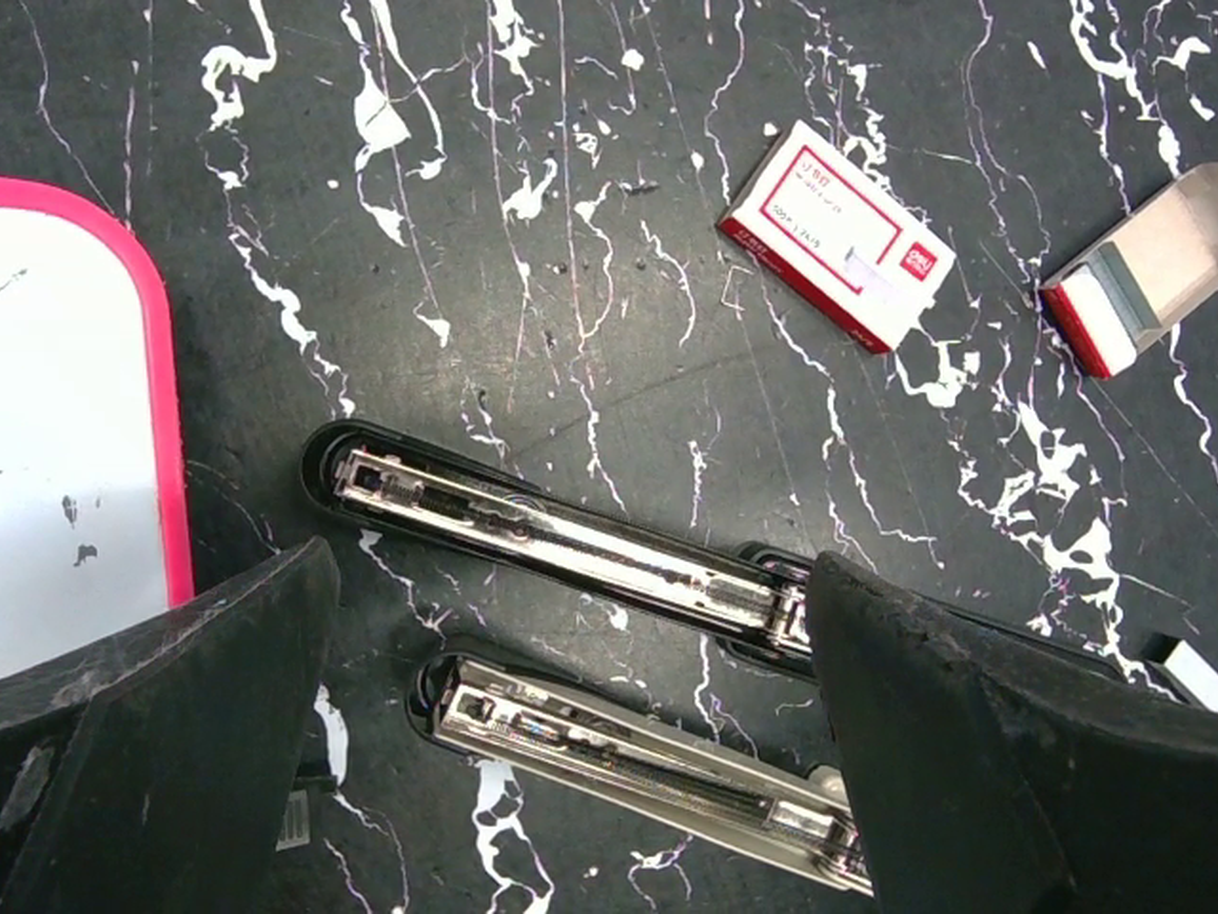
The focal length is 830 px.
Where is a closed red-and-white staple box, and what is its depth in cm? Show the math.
Pixel: (832, 235)
Edge pixels: (755, 170), (925, 308)
Apparent size = sqrt((925 - 755)^2 + (308 - 170)^2) = 219 px
True size ≈ 7.0 cm
Distance = focal length * true size / apparent size = 830 * 7.0 / 219 = 26.5 cm
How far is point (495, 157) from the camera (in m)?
0.246
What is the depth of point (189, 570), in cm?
18.9
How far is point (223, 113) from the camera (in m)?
0.232
